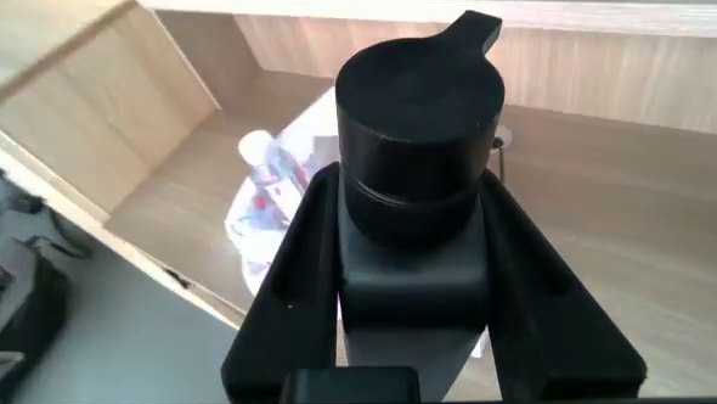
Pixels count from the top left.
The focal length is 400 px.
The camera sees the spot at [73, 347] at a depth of 144.8 cm.
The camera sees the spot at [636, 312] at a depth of 43.9 cm.
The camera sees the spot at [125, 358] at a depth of 136.3 cm.
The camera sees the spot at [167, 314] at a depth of 141.8 cm.
